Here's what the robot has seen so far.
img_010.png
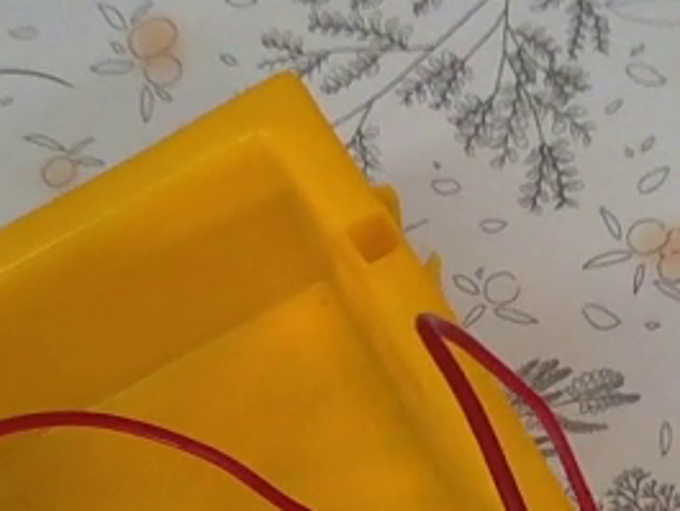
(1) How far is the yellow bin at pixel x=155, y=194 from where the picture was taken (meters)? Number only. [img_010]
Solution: 0.172
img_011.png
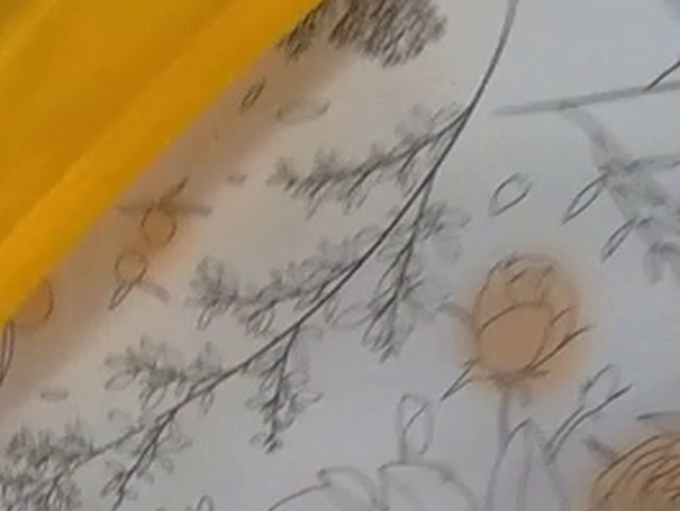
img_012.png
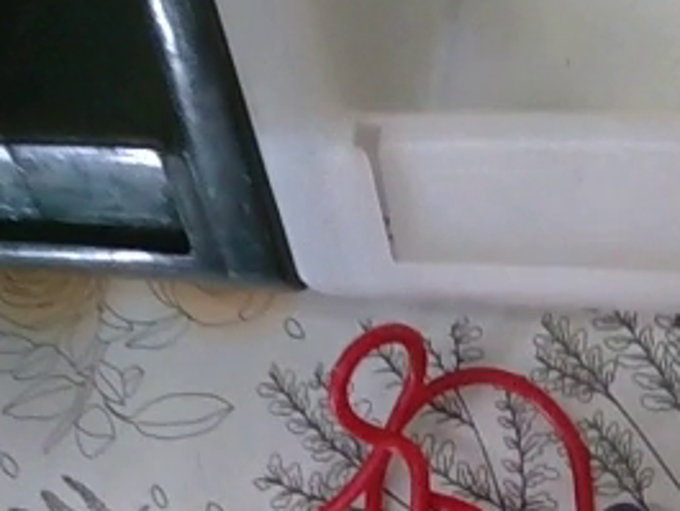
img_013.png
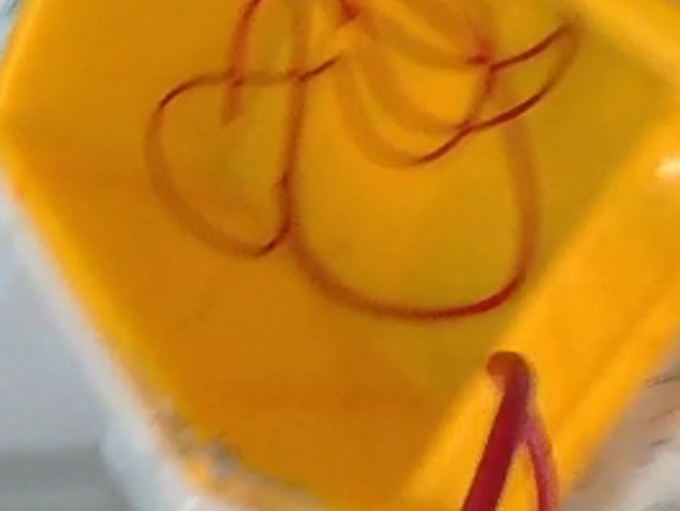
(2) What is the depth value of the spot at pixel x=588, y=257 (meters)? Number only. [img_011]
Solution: 0.157
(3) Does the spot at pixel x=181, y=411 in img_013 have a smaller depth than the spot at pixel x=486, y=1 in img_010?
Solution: yes
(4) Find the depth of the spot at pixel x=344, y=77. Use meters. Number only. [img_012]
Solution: 0.130
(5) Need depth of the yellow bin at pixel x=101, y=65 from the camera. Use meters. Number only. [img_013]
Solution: 0.279
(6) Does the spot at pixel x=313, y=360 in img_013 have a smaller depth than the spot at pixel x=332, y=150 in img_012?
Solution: no
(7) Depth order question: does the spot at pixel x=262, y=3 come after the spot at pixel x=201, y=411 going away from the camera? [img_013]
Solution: yes
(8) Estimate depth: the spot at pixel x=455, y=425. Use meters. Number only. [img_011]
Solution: 0.162
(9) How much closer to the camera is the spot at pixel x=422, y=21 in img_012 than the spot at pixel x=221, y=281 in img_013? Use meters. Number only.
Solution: 0.098
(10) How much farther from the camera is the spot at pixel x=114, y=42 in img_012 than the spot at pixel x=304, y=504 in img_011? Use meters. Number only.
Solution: 0.035
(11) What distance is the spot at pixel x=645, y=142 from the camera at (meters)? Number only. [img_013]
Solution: 0.173
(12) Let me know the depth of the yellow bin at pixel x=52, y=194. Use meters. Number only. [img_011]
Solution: 0.152
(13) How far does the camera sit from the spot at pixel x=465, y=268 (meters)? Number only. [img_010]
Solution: 0.241
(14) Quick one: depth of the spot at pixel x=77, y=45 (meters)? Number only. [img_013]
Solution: 0.273
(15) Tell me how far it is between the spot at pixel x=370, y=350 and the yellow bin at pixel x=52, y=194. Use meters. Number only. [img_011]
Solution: 0.056
